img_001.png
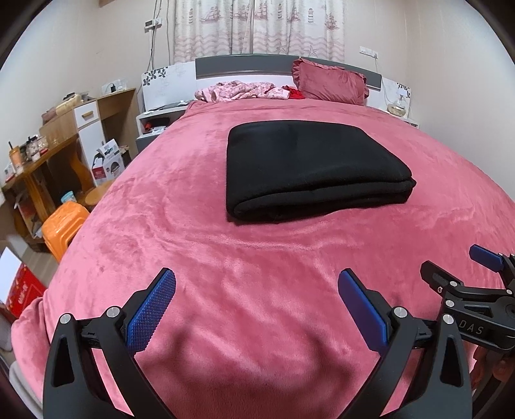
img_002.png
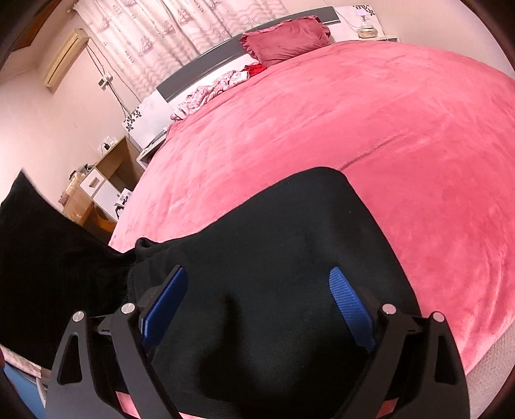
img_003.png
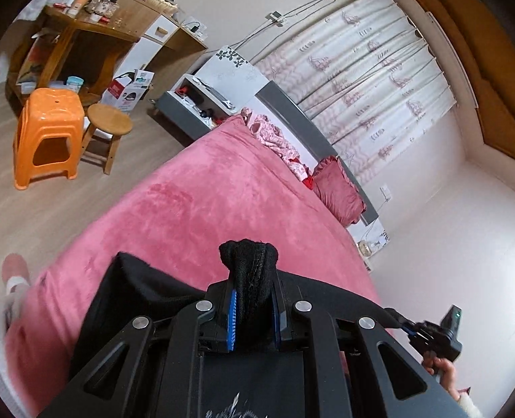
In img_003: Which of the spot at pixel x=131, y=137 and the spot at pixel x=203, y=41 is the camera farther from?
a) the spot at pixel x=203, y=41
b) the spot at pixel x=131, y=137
a

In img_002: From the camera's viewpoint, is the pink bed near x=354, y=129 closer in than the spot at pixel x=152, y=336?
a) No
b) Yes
a

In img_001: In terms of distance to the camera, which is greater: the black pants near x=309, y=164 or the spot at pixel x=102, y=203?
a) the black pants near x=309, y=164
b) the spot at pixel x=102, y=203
b

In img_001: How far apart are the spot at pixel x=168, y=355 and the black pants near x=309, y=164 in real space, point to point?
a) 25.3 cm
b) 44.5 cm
a

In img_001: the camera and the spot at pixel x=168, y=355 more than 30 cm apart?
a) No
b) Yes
a

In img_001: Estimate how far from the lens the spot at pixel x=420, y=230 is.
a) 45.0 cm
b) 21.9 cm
b

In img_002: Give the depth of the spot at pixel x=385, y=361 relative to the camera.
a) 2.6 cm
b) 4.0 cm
b

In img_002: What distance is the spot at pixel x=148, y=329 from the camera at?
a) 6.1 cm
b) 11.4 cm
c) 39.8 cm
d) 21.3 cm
a

